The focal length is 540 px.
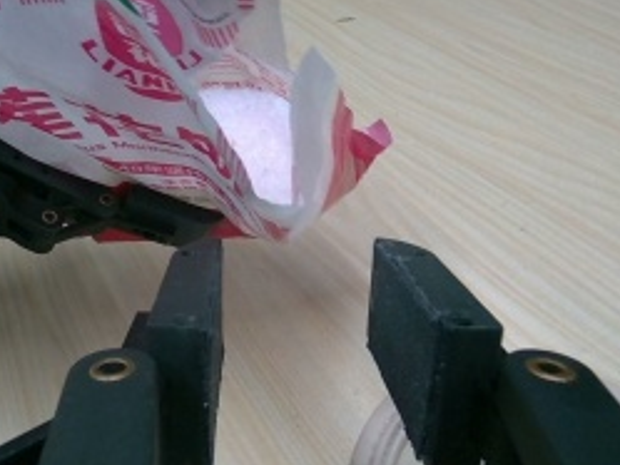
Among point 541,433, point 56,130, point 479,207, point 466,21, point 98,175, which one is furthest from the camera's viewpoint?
point 466,21

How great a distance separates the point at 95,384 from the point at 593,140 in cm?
34.9

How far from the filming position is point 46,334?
0.253 meters

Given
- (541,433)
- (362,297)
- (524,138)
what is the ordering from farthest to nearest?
(524,138), (362,297), (541,433)

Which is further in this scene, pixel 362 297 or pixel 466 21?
pixel 466 21

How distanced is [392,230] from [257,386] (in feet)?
0.374

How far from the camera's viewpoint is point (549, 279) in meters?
0.271

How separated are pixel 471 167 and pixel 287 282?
0.134 m

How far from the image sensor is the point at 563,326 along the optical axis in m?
0.253

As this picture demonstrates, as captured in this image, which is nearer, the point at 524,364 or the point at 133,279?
the point at 524,364

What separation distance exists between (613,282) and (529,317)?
0.154 feet

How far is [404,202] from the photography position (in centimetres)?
31.1

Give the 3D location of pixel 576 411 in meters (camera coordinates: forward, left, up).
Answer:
(0.066, -0.031, -0.021)

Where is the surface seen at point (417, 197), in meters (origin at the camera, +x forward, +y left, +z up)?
(0.313, -0.059, 0.019)

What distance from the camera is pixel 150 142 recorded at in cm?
14.8

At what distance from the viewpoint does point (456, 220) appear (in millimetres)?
300

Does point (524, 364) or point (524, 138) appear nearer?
point (524, 364)

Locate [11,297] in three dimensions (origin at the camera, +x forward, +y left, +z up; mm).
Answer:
(269, 158, -34)

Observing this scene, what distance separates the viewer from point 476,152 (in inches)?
13.32

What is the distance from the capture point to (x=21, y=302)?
0.876 ft

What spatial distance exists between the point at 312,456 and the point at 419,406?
0.143 metres

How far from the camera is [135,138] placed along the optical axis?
0.147m

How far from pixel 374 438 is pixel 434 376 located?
0.052m
